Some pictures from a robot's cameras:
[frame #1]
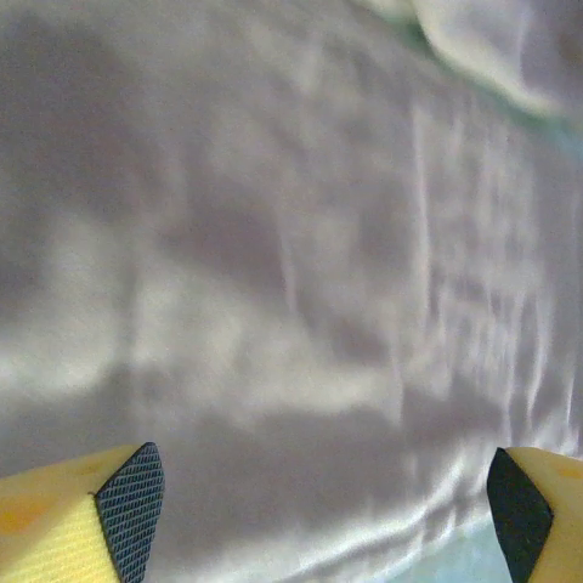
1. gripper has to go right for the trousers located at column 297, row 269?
no
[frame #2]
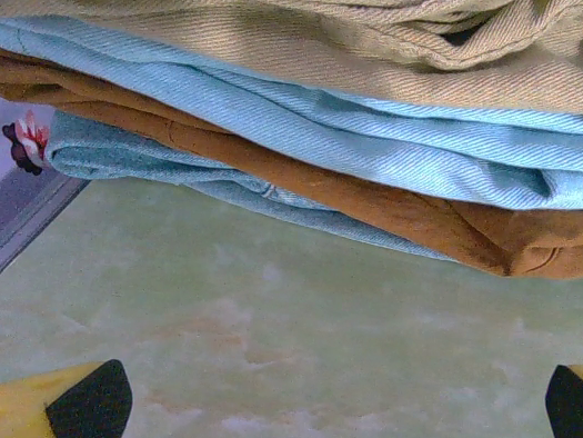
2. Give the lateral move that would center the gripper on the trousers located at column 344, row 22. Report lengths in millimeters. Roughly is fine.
1 right
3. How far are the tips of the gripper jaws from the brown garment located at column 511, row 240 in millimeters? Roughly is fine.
118
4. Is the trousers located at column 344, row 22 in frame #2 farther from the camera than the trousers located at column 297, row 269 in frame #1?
no
